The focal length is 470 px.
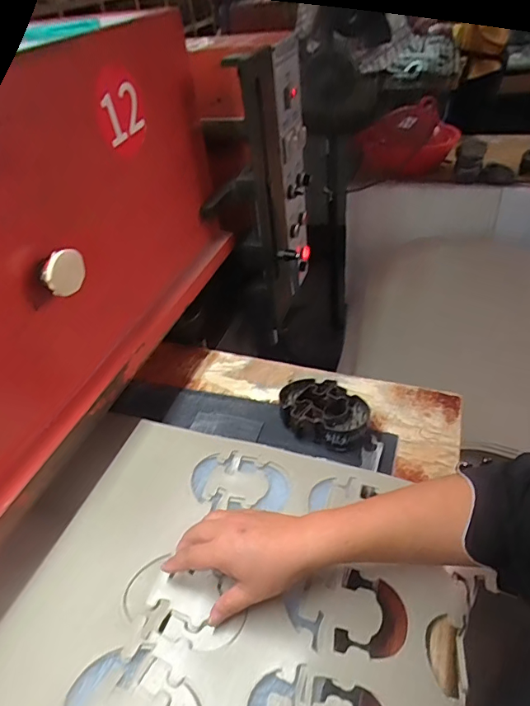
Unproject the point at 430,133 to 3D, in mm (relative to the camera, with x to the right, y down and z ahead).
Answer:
(787, -1042, 2213)

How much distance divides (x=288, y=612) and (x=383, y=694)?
3.98 inches

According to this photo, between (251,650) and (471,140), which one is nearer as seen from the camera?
(251,650)

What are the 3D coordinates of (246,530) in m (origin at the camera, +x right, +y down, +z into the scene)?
(-0.018, 0.164, 0.431)

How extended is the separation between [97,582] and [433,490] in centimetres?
36.1

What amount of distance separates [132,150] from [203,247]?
23.9 cm

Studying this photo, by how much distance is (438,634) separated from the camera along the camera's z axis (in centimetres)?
43.8

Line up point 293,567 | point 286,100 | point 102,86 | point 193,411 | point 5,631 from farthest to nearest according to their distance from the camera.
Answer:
point 286,100, point 193,411, point 102,86, point 5,631, point 293,567

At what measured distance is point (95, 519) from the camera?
0.55 metres

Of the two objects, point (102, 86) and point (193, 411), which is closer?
point (102, 86)

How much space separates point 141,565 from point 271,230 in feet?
2.10

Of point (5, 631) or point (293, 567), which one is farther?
point (5, 631)

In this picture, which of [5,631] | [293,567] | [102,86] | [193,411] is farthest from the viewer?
[193,411]

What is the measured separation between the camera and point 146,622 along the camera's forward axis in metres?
0.44

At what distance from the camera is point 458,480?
0.41m

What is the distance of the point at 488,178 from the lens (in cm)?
214.2

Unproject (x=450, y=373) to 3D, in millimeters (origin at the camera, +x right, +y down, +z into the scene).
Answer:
(713, 78, 1791)

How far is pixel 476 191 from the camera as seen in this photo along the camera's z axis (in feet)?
7.16

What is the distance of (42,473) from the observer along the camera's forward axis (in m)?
0.52

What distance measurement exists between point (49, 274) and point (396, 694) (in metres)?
0.50

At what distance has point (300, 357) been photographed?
87.46 inches

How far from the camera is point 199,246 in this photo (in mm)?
831

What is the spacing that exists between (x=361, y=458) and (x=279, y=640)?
26.3 centimetres
